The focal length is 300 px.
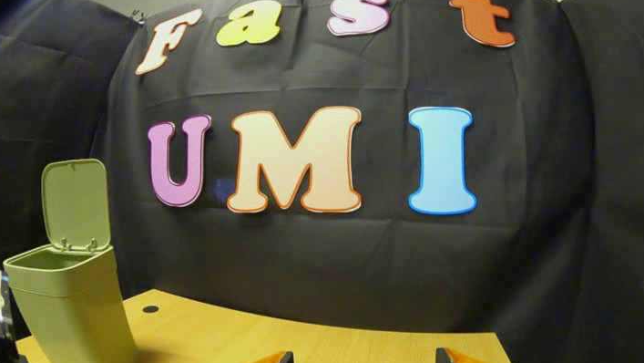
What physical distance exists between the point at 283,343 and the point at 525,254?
67.6cm

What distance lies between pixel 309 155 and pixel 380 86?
28.7 cm

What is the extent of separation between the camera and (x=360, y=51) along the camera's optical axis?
77.6cm

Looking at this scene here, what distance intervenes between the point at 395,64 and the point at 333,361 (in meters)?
0.87

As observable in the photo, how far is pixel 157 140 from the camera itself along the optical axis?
888mm

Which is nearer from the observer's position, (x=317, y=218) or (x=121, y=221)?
(x=317, y=218)

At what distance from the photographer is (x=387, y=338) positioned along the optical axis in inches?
23.96

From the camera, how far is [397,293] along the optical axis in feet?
2.19

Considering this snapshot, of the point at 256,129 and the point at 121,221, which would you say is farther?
the point at 121,221

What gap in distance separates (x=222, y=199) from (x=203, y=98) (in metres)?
0.38

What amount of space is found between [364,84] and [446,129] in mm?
262

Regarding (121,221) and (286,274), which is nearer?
(286,274)

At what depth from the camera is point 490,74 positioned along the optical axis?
673 mm

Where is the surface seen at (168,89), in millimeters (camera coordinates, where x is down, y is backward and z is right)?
(-394, -904, -567)

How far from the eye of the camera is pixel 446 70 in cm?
70.5

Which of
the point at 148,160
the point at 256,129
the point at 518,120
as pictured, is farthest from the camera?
the point at 148,160

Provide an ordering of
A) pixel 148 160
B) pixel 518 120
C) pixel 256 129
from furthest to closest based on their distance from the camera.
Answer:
pixel 148 160
pixel 256 129
pixel 518 120

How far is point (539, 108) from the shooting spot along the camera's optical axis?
0.62m

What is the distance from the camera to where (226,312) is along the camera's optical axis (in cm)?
74.6

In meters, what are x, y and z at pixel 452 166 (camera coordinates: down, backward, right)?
(-0.050, -0.660, 0.316)

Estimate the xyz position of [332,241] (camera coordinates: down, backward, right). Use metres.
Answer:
(0.171, -0.718, 0.024)

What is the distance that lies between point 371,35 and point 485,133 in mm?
475

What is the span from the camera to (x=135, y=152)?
2.997 ft
